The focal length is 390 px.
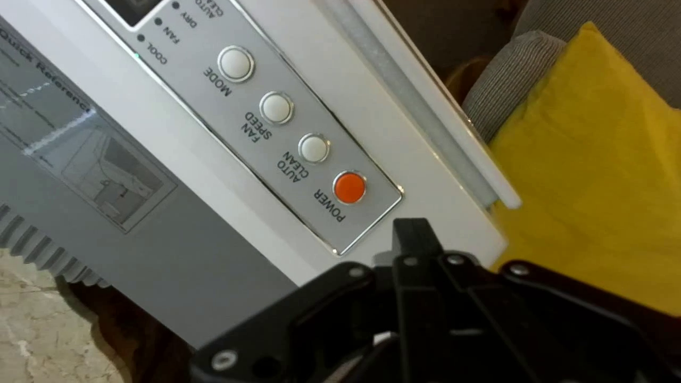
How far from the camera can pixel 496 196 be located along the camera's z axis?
22.9cm

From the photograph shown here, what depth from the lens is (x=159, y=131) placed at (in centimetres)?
17.5

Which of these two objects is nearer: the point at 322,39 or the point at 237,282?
the point at 322,39

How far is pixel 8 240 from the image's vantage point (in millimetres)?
396

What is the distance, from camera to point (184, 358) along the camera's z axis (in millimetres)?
831

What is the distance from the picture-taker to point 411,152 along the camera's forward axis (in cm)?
19.8

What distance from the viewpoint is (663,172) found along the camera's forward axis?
440 mm

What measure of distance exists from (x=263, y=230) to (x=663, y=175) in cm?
47.3

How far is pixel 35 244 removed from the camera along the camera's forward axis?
388 mm

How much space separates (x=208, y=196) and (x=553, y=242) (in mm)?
466

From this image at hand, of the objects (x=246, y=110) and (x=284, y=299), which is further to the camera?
(x=246, y=110)

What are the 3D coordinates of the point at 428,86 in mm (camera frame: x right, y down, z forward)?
(44, -55, 200)

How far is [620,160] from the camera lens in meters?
0.453

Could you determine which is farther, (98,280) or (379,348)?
(98,280)

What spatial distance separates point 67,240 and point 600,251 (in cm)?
55.3

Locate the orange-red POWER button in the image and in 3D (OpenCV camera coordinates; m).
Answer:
(349, 186), at (0.003, -0.003, 0.194)

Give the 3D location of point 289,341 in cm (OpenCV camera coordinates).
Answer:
(-1.3, 3.5, 9.2)

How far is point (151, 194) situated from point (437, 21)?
0.889m
